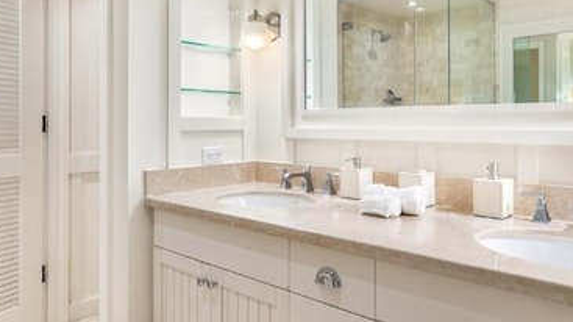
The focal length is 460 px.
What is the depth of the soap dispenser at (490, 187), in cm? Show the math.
Edge pixels: (493, 161), (493, 219)
True span ~ 17.9 cm
Span in the image = 219 - 161 = 58 px
Distance = focal length * true span / span in the image = 460 * 17.9 / 58 = 142.0 cm
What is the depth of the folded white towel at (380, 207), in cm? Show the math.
Edge pixels: (358, 206), (401, 207)
True span ~ 13.7 cm
Span in the image = sqrt((401 - 358)**2 + (207 - 206)**2) = 43 px
Distance = focal length * true span / span in the image = 460 * 13.7 / 43 = 146.6 cm
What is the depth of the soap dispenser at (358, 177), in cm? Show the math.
Edge pixels: (355, 155), (355, 200)
True span ~ 17.3 cm
Span in the image = 200 - 155 = 45 px
Distance = focal length * true span / span in the image = 460 * 17.3 / 45 = 176.8 cm
